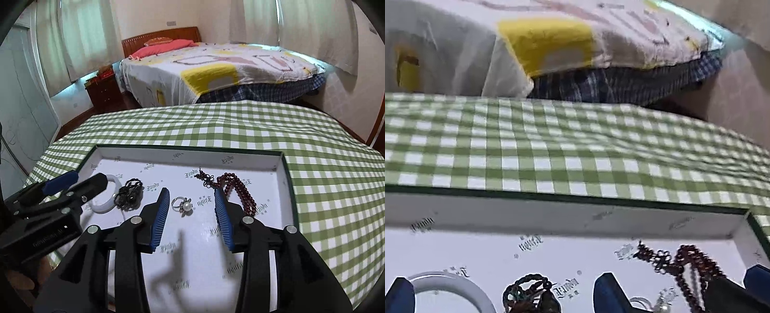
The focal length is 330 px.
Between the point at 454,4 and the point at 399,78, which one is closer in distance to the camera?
the point at 454,4

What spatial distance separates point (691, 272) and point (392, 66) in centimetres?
63.5

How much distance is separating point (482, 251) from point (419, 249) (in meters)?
0.042

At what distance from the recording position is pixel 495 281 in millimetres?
187

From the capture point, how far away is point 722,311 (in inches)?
5.46

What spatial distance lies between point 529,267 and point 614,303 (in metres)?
0.117

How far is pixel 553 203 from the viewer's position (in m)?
0.218

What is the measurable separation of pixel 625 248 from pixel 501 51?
12.41 inches

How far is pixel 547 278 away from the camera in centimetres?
18.7

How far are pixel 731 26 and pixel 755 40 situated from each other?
13.3 cm

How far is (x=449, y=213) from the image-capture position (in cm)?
20.2

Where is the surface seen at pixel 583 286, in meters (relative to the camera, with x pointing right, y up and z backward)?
(0.006, -0.084, -0.203)

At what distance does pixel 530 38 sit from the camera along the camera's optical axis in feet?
1.520

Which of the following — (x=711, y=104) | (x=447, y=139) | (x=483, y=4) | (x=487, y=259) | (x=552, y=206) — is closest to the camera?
(x=487, y=259)

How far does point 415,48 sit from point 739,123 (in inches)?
62.89

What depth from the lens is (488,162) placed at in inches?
11.05

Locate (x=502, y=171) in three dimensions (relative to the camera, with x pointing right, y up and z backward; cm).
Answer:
(-6.4, -1.3, -27.7)

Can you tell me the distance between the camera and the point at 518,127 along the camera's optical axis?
0.362 m

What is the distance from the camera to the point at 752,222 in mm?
267

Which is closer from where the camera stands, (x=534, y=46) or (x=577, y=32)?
(x=534, y=46)

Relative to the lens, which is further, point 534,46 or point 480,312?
point 534,46

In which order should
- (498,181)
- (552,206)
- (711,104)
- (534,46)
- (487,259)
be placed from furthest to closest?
(711,104) > (534,46) > (498,181) > (552,206) > (487,259)

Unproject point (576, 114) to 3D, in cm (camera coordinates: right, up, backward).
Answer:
(0.0, 5.6, -43.0)
